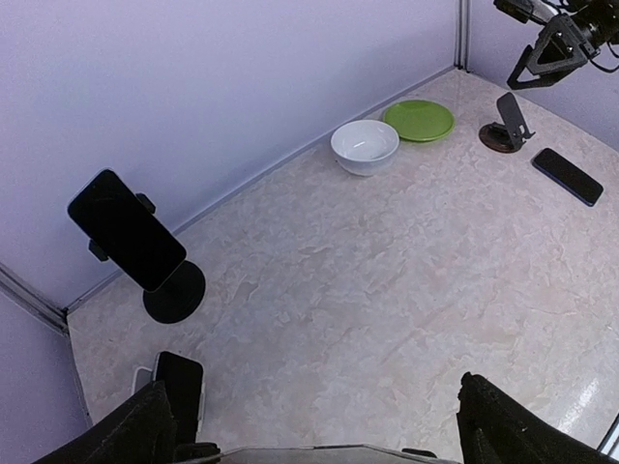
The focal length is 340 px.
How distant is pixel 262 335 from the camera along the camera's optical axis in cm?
45.1

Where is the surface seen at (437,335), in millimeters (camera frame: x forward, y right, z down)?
(403, 162, 132)

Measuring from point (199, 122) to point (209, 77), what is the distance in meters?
0.08

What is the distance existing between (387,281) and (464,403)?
1.256ft

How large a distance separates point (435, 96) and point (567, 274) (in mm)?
511

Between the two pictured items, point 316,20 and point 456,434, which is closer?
point 456,434

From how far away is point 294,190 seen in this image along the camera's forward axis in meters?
0.61

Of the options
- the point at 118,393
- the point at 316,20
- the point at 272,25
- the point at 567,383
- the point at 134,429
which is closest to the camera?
the point at 134,429

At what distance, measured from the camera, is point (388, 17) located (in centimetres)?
62.6

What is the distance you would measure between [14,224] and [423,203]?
0.68 metres

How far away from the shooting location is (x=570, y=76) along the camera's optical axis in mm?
599

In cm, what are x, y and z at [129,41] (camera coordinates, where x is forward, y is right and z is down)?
(38.7, -25.9, -27.3)

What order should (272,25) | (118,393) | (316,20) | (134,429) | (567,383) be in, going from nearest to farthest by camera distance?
(134,429), (567,383), (118,393), (272,25), (316,20)

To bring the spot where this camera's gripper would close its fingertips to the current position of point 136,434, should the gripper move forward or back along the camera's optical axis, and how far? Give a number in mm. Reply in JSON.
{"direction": "back", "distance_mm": 22}

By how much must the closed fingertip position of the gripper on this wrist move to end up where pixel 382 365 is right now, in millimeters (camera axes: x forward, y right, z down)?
(301, 88, 114)

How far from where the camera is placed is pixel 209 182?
62.1cm

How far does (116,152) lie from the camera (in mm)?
474

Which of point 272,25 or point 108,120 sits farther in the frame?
point 272,25

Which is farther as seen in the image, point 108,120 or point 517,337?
point 108,120

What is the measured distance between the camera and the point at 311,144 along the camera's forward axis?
70.8cm

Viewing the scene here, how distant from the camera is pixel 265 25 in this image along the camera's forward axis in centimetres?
49.8

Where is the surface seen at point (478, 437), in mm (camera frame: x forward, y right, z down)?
(80, 49, 60)

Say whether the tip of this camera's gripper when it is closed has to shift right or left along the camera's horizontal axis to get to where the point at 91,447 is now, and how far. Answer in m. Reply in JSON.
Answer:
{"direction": "left", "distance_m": 0.051}

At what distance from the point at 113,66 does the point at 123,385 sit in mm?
474

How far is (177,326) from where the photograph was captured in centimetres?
48.3

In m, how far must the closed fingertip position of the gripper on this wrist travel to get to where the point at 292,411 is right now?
0.33

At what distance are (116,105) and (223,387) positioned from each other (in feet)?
1.42
